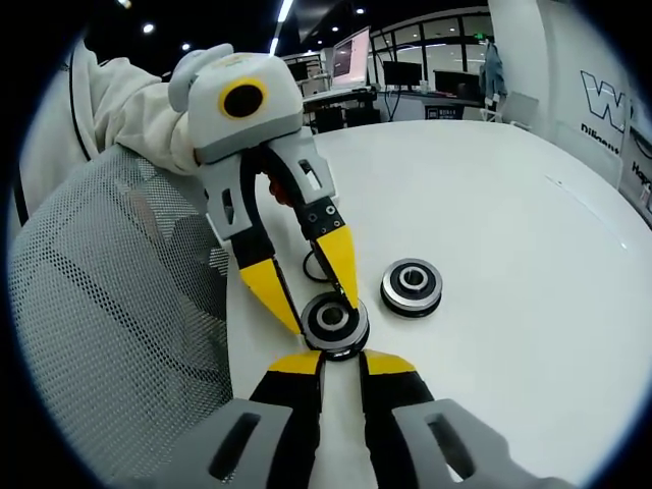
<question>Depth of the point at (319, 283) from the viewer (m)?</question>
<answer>0.170</answer>
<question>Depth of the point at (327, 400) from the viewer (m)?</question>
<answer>0.104</answer>
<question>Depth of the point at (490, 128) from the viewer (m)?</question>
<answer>0.536</answer>
